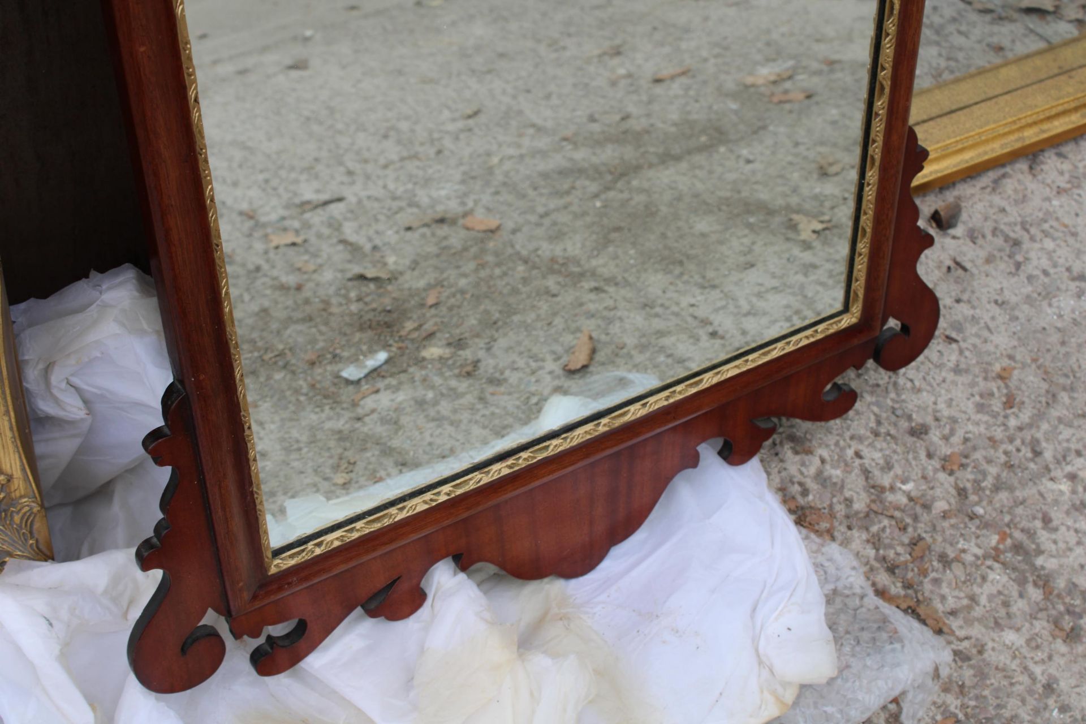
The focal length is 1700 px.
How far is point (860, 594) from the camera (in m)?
1.236
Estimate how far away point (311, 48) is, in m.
1.042
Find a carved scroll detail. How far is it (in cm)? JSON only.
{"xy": [180, 564], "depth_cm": 99.7}
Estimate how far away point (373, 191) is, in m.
1.121
